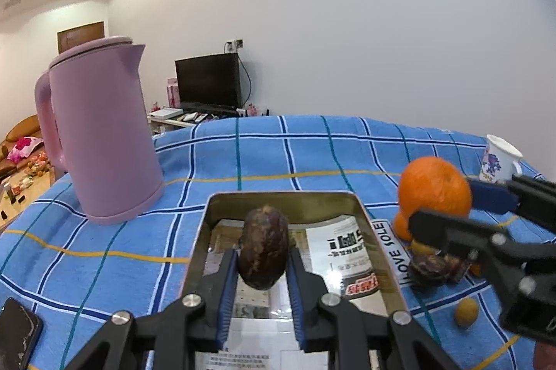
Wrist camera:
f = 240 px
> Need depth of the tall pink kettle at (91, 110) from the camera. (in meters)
Maybe 0.199 m.
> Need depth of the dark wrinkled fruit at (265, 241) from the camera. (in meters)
Maybe 0.099 m.
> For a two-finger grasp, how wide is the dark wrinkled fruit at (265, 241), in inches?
Just about 0.9 in.
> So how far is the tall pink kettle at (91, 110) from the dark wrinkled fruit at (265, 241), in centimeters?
Just about 24.4 cm.
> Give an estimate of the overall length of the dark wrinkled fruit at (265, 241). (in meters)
0.039 m.
